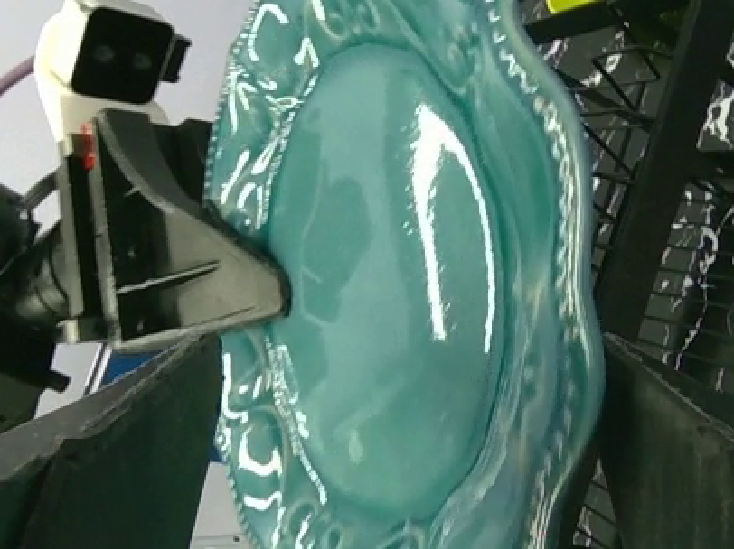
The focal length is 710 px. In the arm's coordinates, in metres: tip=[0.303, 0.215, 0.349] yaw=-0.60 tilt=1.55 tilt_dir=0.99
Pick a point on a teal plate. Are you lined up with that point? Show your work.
Teal plate: pixel (402, 152)
Going straight down, the gripper lands at: (481, 369)
Gap right in the picture ≈ 0.001 m
Gap up in the picture ≈ 0.057 m
Picture right, in the arm's axes = (cos(yaw), sin(yaw)) = (cos(-0.60), sin(-0.60)) = (0.825, -0.565)
Picture up, in the arm's axes = (-sin(yaw), cos(yaw)) = (0.565, 0.825)
Move = gap right * picture right + gap up * picture up = 0.001 * (0.825, -0.565) + 0.057 * (0.565, 0.825) = (0.033, 0.046) m
Target = tip + move = (0.303, 0.215) + (0.033, 0.046) = (0.336, 0.261) m
Length of the move = sqrt(0.033^2 + 0.046^2) = 0.057 m
Lined up (within 0.02 m)? 0.057 >= 0.02, so no
